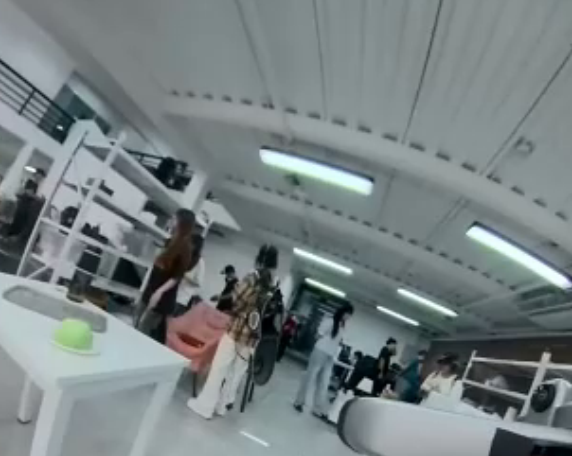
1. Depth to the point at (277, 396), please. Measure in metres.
The depth is 3.502 metres.
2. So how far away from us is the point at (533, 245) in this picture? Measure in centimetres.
Looks like 263.1 centimetres.
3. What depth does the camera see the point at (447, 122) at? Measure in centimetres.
Depth: 211.1 centimetres.
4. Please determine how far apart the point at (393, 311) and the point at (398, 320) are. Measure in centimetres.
I get 21.7 centimetres.
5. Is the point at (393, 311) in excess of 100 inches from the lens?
Yes.
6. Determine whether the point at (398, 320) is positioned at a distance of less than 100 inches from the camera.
No.
